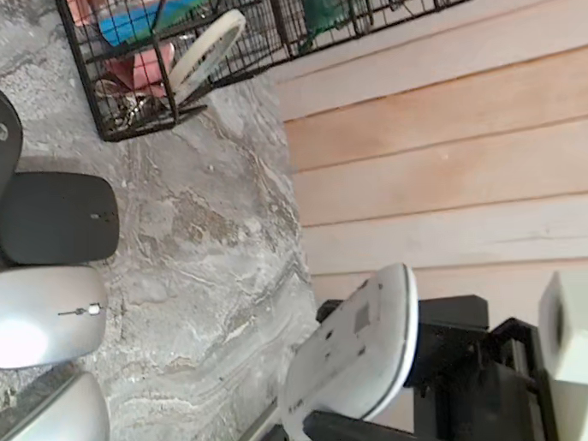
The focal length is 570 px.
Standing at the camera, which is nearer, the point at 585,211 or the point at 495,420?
the point at 495,420

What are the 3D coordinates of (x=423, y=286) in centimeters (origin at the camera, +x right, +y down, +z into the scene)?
(13.9, 7.4, 77.6)

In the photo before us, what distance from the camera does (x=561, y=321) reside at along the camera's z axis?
25.8cm

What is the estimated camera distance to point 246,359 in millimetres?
591

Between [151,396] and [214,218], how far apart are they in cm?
18.0

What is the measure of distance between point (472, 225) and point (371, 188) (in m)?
0.113

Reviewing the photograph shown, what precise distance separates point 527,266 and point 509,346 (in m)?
0.423

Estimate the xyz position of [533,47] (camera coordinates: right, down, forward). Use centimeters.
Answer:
(22.8, -16.7, 69.1)

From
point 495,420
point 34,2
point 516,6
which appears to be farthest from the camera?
point 516,6

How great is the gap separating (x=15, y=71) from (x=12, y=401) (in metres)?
0.199

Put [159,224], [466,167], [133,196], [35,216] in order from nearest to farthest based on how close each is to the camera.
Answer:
1. [35,216]
2. [133,196]
3. [159,224]
4. [466,167]

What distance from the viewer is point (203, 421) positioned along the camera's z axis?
511 mm

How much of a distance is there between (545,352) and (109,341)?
0.875ft

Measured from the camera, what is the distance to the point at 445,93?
0.723m

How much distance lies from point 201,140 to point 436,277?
0.352 metres

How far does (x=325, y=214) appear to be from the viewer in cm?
78.8

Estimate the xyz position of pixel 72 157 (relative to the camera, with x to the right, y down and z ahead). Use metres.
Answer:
(-0.158, -0.042, 0.387)

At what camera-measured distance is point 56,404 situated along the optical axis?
13.00 inches

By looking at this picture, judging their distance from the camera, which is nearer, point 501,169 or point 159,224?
point 159,224

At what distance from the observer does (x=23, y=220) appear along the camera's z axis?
32.1cm

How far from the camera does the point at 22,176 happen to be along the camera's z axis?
322mm

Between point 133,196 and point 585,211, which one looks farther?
point 585,211

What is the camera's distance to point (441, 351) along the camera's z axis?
0.345 meters
